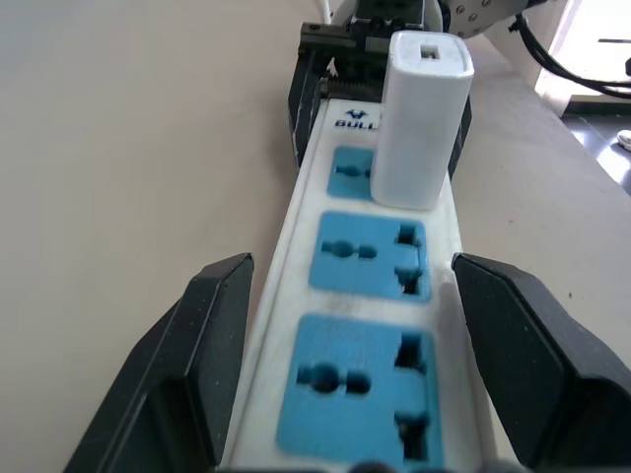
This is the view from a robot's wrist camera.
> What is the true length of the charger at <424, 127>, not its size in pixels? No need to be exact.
I'd guess 6 centimetres.
